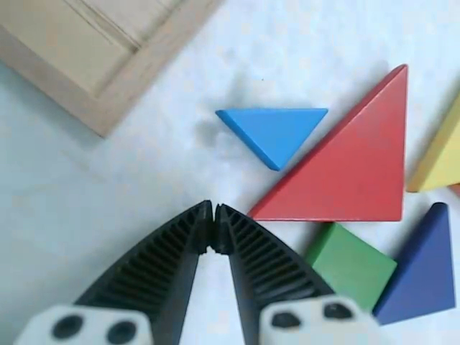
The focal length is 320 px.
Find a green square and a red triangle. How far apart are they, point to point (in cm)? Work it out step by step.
Green square: pixel (350, 265), depth ≈ 13.8 cm
Red triangle: pixel (352, 169), depth ≈ 13.9 cm
Gap in the image plane ≈ 4.1 cm
Depth gap = 13.9 - 13.8 = 0.1 cm
Straight-line distance = √(gap in the image plane² + depth gap²) = √(4.1² + 0.1²) = 4.1 cm
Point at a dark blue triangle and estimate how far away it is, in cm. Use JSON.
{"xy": [424, 267], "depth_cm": 14.9}
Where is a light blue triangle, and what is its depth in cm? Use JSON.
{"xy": [273, 131], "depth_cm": 12.8}
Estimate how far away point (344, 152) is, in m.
0.138
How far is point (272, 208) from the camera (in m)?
0.132
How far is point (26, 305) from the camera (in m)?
0.120
